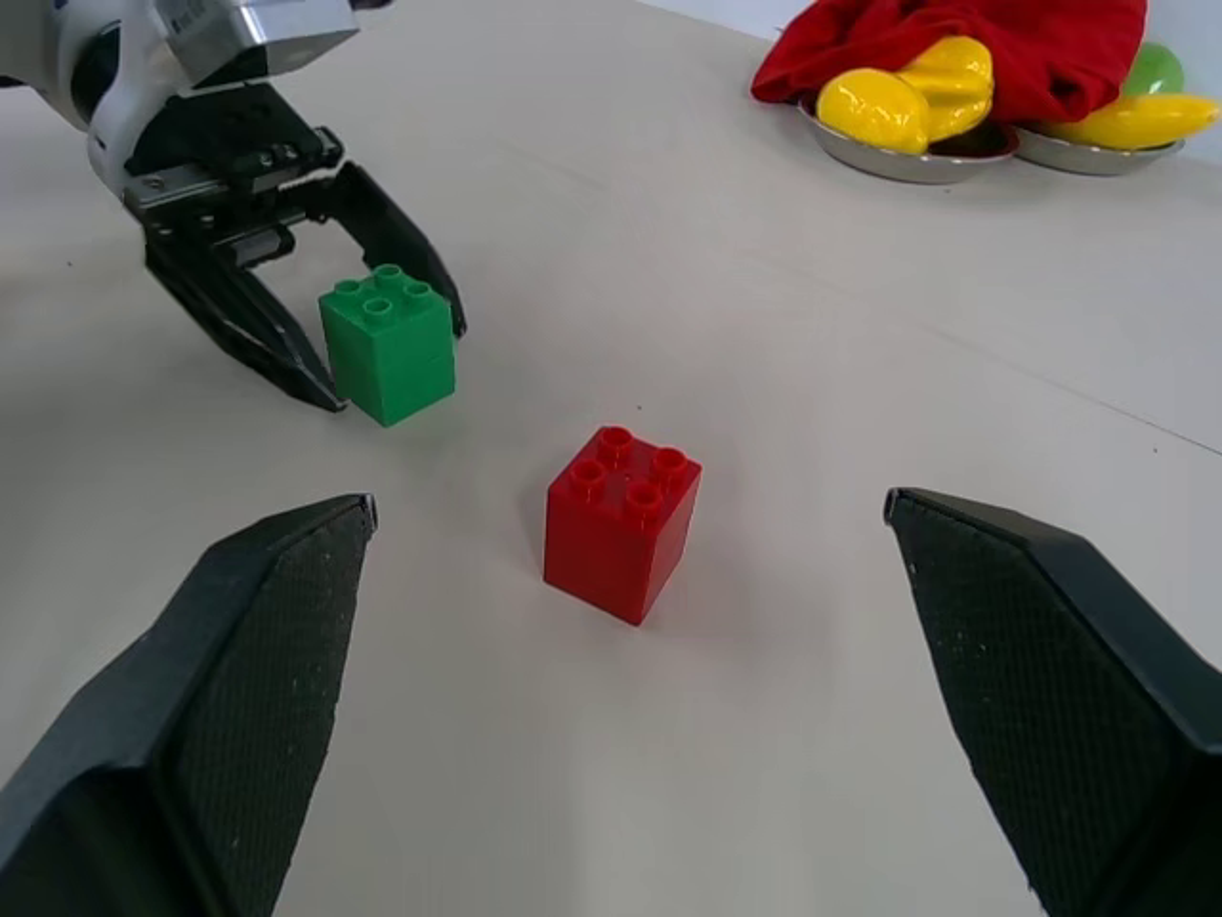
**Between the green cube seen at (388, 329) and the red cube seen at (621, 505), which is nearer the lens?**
The red cube is in front.

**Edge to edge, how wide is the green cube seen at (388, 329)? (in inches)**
The green cube seen at (388, 329): about 1.7 inches.

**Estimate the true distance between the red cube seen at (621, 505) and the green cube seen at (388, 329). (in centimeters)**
Approximately 10.0 centimeters.

